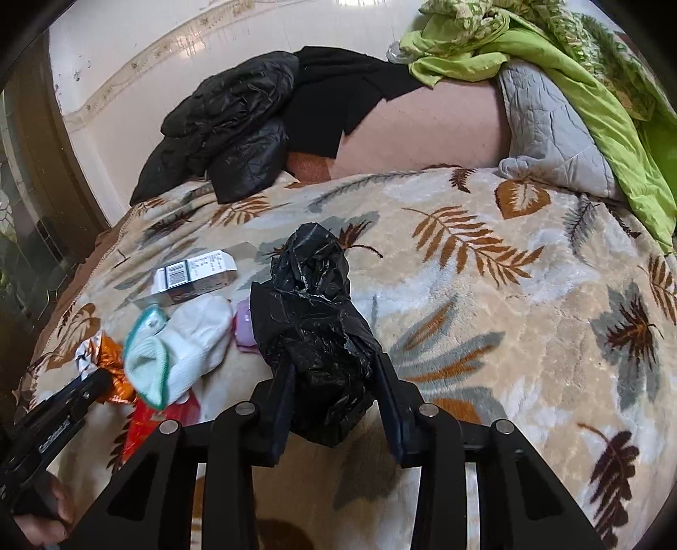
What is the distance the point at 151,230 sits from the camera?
415 millimetres

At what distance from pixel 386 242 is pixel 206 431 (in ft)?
0.810

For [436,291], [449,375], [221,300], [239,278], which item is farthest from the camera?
[239,278]

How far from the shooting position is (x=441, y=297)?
0.668ft

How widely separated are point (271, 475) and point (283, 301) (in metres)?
0.112

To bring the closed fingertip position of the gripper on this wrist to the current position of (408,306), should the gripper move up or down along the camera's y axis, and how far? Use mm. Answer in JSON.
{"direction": "up", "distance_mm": 25}

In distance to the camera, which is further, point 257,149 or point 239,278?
point 257,149

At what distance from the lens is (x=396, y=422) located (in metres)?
0.071

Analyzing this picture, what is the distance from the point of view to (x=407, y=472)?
11.9 cm

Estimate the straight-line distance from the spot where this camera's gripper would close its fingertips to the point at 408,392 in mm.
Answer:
51

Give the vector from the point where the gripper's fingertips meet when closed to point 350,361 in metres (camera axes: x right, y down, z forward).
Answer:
(0.006, -0.005, -0.015)

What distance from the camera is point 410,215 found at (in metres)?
0.307

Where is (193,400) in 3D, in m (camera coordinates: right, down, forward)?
(-0.107, 0.083, 0.166)

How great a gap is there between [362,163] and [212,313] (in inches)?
16.42

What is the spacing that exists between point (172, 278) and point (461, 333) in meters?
0.270

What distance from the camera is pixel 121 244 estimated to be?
1.379 ft

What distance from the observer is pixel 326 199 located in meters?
0.383

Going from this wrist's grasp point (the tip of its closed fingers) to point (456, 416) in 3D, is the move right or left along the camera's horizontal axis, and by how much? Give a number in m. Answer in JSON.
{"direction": "right", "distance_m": 0.076}

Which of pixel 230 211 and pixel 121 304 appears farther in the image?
pixel 230 211

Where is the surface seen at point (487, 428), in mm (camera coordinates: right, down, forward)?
(51, 45, 67)

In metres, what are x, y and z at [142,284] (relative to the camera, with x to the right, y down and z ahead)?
(-0.287, -0.011, 0.314)

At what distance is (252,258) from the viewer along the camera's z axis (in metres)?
0.300

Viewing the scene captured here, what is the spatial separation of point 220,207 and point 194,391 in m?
0.352

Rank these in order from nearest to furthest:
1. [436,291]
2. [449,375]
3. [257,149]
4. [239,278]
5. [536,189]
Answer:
[449,375]
[436,291]
[239,278]
[536,189]
[257,149]

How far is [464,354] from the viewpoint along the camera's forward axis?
164mm

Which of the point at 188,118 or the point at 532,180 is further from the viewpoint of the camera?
the point at 188,118

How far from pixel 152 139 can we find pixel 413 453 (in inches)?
41.68
